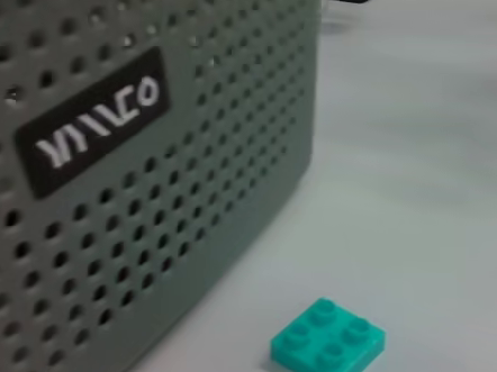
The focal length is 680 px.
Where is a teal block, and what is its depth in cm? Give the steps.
Pixel: (327, 345)
Edges: (292, 322), (364, 368)
Apparent span = sqrt((364 - 292)^2 + (368 - 322)^2) = 85 px
Actual span ≈ 3.2 cm
Distance = focal length * actual span / apparent span = 680 * 3.2 / 85 = 25.6 cm
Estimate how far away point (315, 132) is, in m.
0.41
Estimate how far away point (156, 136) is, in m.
0.22
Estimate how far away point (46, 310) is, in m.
0.20
